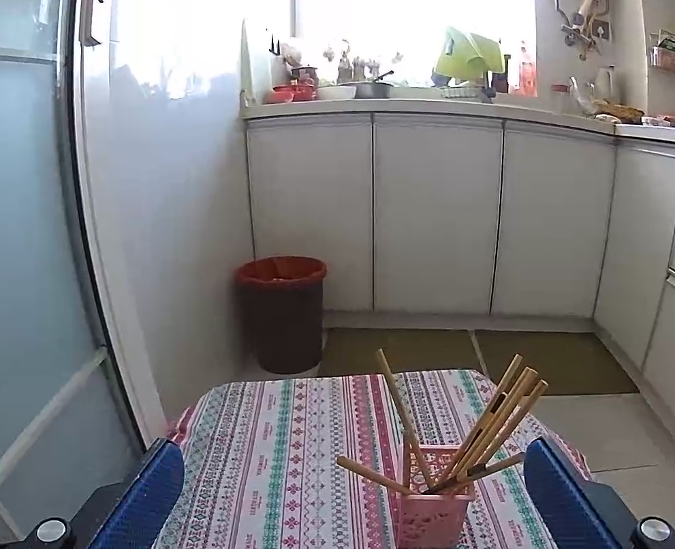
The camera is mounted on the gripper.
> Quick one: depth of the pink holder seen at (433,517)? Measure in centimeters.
Looks like 36.4 centimeters.
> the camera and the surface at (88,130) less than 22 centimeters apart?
no
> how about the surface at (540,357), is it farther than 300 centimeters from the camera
no
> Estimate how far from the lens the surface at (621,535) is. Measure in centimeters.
Roughly 5.7 centimeters from the viewpoint.
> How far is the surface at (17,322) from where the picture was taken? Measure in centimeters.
The surface at (17,322) sits about 33.0 centimeters away.
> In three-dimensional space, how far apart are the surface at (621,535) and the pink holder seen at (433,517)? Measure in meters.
Approximately 0.364 meters.
